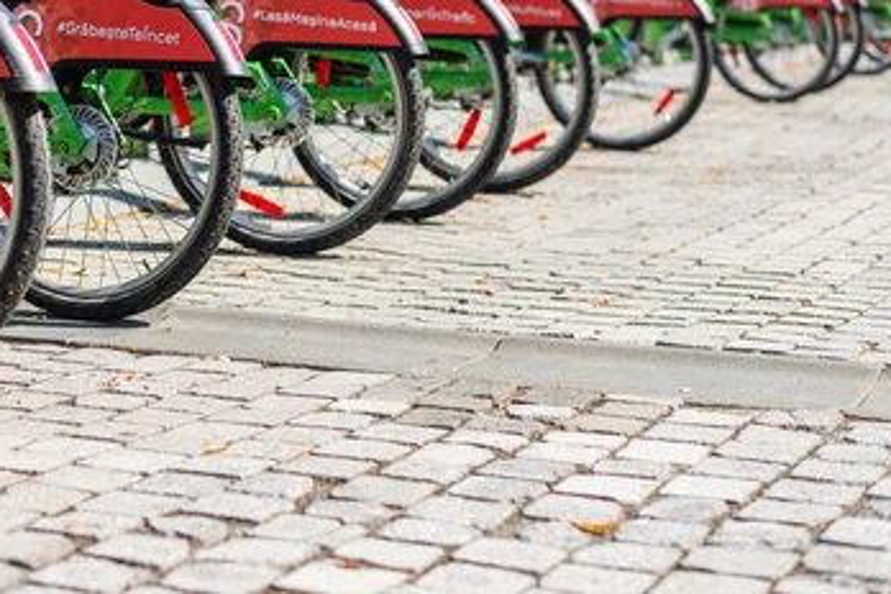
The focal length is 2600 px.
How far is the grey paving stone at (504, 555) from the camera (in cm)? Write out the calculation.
Endpoints: (464, 546), (560, 561)
True size ~ 16.1 cm
Apparent size = sqrt((560 - 464)**2 + (561 - 546)**2) = 97 px
Distance = focal length * true size / apparent size = 2600 * 16.1 / 97 = 431.5 cm
